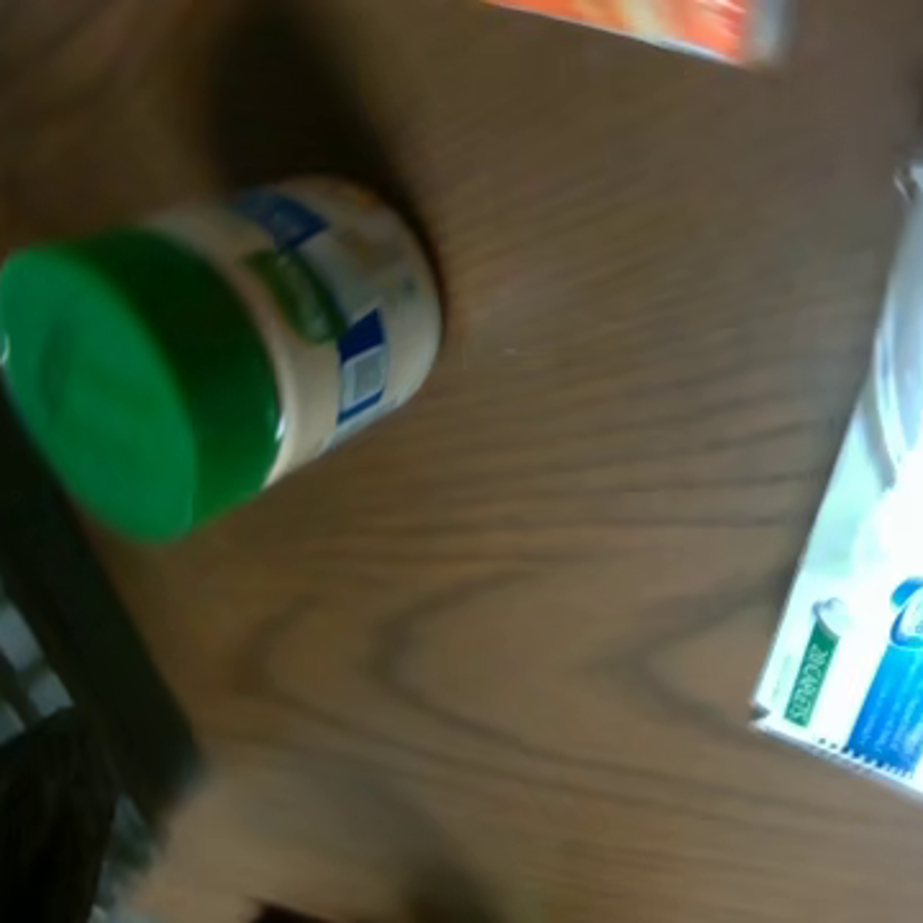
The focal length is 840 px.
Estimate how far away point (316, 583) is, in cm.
30.9
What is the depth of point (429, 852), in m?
0.353
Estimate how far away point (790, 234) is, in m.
0.162
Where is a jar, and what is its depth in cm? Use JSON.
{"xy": [216, 334], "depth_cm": 16.3}
